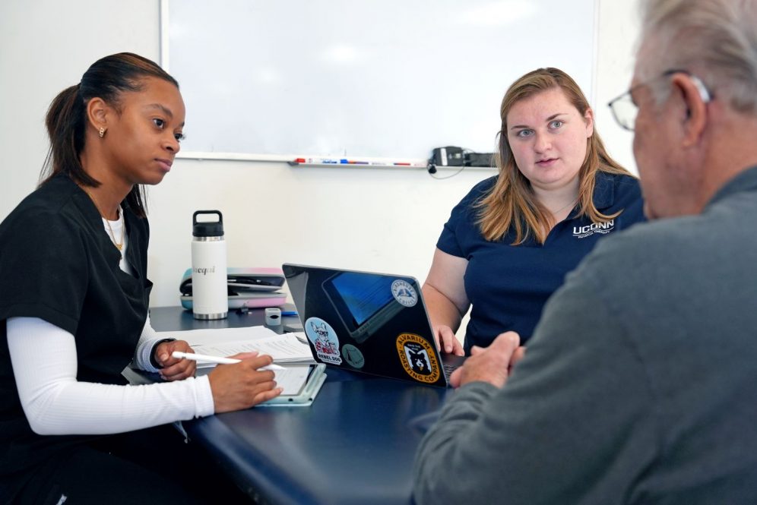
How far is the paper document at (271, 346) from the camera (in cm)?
142.2
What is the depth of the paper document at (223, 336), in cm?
163.8
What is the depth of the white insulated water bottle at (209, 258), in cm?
193.7
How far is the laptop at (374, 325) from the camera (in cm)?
116.9
